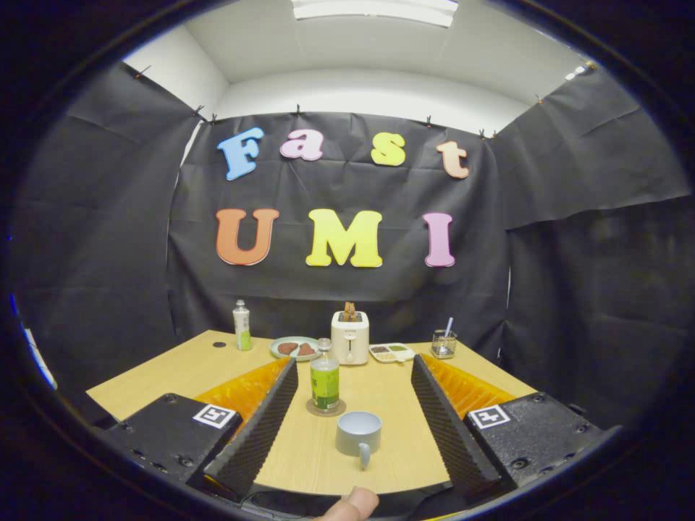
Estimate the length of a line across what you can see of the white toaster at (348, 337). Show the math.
Real size ~ 11.5 cm
Edge pixels: (331, 337), (368, 337)
Apparent size = 368 - 331 = 37 px
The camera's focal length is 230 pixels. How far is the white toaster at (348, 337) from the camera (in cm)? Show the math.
Depth = focal length * real size / apparent size = 230 * 11.5 / 37 = 71.5 cm
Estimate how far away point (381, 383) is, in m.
0.560
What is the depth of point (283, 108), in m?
1.039
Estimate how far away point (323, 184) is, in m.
1.056
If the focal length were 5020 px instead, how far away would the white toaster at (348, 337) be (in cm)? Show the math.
Depth = focal length * real size / apparent size = 5020 * 11.5 / 37 = 1560.3 cm
